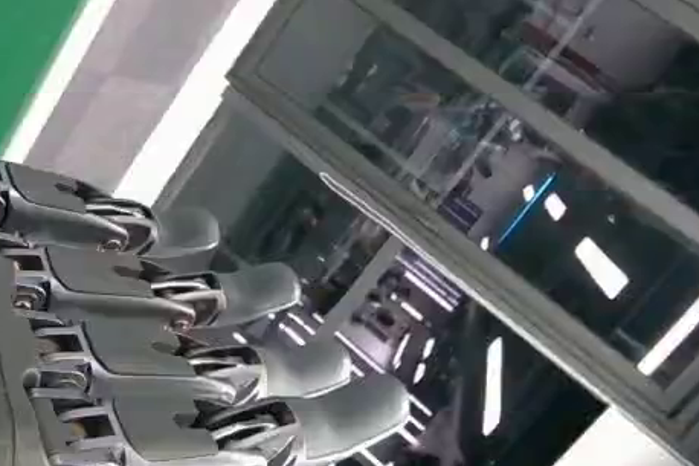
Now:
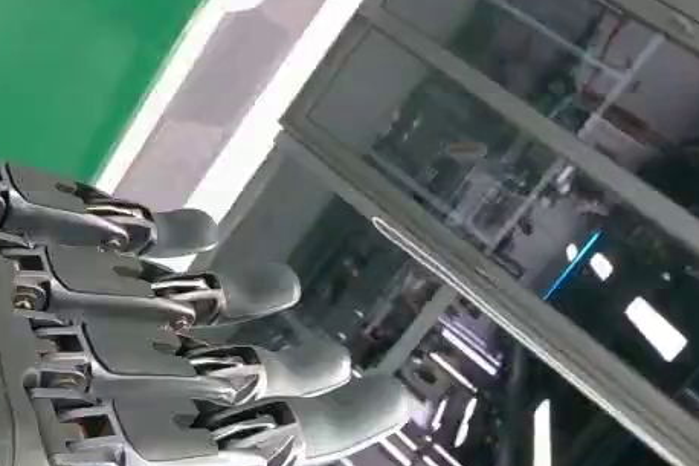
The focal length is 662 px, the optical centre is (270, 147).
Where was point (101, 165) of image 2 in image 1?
[4, 145]
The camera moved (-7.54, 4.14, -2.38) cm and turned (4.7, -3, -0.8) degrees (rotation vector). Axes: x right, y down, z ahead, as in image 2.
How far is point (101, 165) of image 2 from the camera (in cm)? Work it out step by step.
Same point in image 1: (4, 145)
Lens distortion: small
With the camera's turn undone = (4, 145) rotated by (-4.7, 3, 0.8) degrees = (42, 196)
Disparity in x = 42 - 101 = -59 px
Pixels from centre = 42 - 270 = -228 px
Depth = (focal length × move right - pixels from centre × move ahead) / disparity = (662 × (-7.54) - (-228) × (-2.38)) / (-59) = (-4991.48 - 542.64) / (-59) = -5534.12 / (-59) = 93.8 cm
